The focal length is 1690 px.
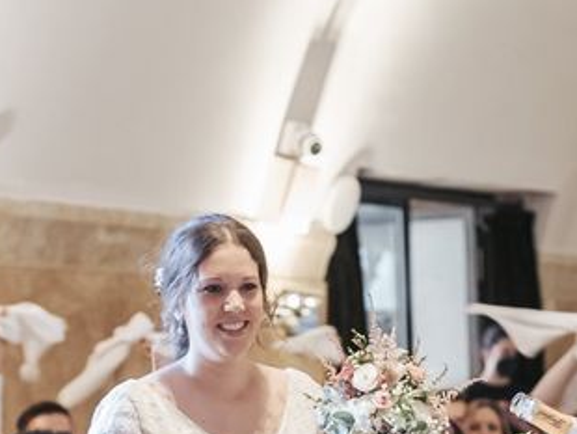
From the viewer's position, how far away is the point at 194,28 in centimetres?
678

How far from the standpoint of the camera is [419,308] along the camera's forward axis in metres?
9.00

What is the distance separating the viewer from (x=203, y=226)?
3.62m

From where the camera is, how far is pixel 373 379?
344 cm

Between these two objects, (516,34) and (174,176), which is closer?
(174,176)

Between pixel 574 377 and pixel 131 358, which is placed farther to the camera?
pixel 574 377

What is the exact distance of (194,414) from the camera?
11.7 ft

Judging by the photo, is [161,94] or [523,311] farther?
[523,311]

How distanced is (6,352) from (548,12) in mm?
3500

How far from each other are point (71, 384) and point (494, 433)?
1732 millimetres

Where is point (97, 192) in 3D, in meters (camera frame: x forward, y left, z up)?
(6.78, 0.77, 0.10)

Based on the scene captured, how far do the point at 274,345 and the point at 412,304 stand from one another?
5.37ft

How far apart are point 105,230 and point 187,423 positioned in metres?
3.32

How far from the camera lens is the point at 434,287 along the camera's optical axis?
914cm

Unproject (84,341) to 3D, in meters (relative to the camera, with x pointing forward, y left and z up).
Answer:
(6.66, 0.80, -0.49)

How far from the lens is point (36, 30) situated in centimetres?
616

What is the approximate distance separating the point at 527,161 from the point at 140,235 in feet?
9.27

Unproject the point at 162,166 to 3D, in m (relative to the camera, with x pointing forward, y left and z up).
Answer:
(6.99, 0.52, 0.21)

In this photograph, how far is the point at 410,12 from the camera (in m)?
7.69

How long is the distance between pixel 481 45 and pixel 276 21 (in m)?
1.49

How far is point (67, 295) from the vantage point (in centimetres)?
662
